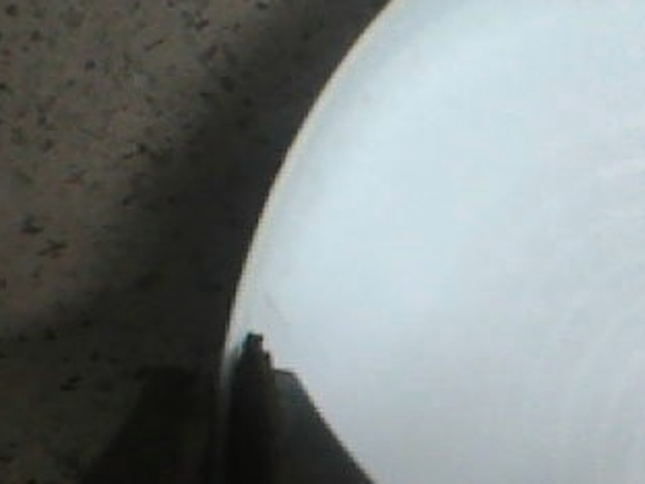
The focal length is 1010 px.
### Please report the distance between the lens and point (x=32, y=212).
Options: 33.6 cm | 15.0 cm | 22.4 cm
15.0 cm

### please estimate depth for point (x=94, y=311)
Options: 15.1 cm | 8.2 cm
15.1 cm

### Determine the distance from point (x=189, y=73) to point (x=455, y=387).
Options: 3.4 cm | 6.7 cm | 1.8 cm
6.7 cm

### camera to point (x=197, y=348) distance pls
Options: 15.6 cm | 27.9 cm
15.6 cm

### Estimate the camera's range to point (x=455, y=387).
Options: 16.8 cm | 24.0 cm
16.8 cm

